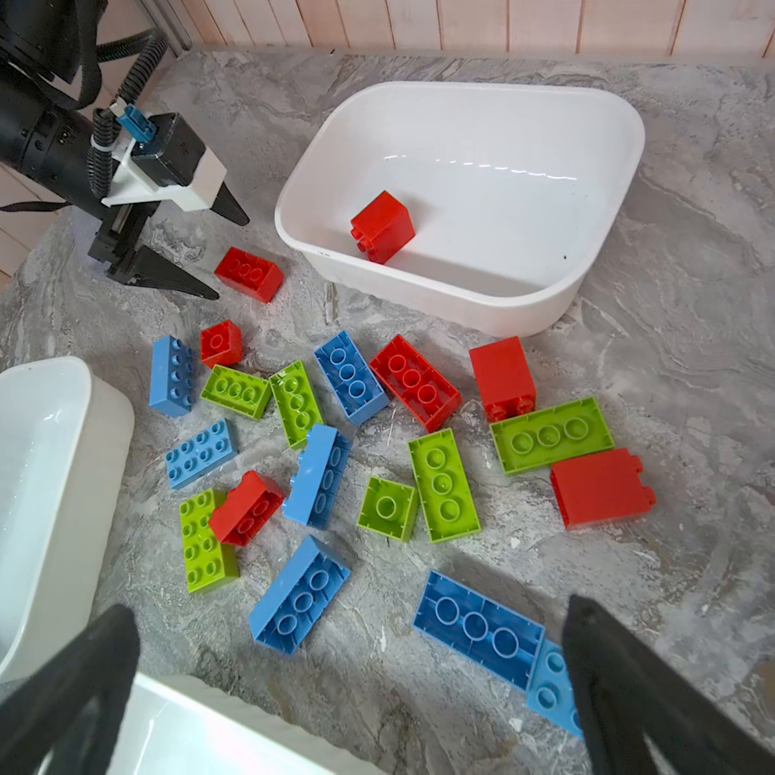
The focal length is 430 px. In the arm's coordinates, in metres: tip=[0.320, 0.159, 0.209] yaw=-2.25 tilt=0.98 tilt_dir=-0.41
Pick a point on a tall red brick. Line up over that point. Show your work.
Tall red brick: at (601, 486)
Where the gripper would land: (457, 617)
Error right in the image ≈ 0.085 m
Error up in the image ≈ 0.058 m
Image right, in the arm's axes = (cos(yaw), sin(yaw)) = (cos(-2.25), sin(-2.25)) = (-0.628, -0.778)
Image up, in the arm's axes = (-sin(yaw), cos(yaw)) = (0.778, -0.628)
Move = error right · image right + error up · image up = 0.085 · (-0.628, -0.778) + 0.058 · (0.778, -0.628) = (-0.008, -0.103) m
Goal = tip + move = (0.320, 0.159) + (-0.008, -0.103) = (0.312, 0.056) m
Distance to move = √((-0.008)² + (-0.103)²) = 0.103 m
Already lined up (within 0.02 m)? 0.103 ≥ 0.02, so no
